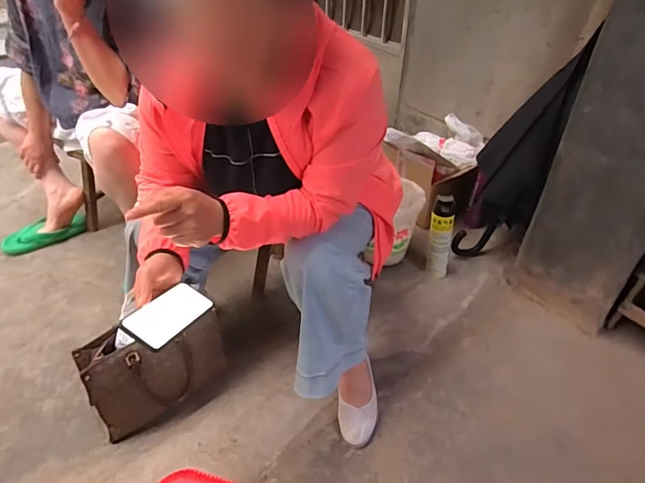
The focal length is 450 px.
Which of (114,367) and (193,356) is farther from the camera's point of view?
(193,356)

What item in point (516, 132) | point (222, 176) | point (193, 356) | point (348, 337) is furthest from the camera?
point (516, 132)

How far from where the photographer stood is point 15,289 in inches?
53.61

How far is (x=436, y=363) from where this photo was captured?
1.103m

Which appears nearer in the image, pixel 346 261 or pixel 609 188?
pixel 346 261

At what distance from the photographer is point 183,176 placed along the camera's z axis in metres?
0.857

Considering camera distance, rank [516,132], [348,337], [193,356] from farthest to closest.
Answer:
[516,132] → [193,356] → [348,337]

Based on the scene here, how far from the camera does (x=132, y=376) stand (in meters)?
0.937

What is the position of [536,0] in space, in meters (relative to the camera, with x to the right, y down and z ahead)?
(0.568, -0.640, 1.184)

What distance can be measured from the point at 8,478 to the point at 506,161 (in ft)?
4.748

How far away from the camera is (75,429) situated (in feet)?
3.365

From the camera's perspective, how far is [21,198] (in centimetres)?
174.5

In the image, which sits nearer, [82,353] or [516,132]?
[82,353]

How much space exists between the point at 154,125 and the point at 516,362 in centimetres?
96.2

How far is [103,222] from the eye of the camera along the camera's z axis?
1646 mm

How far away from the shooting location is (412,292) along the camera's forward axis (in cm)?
132.8

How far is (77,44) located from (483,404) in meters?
1.211

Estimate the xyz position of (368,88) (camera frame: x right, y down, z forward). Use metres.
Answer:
(0.067, -0.225, 0.657)

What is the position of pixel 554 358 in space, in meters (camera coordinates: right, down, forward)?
(0.567, 0.287, 1.094)

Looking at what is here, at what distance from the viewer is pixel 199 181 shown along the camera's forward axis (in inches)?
34.19

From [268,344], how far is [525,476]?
2.404 feet

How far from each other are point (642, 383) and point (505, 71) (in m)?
0.911

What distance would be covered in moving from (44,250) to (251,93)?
122.7 cm
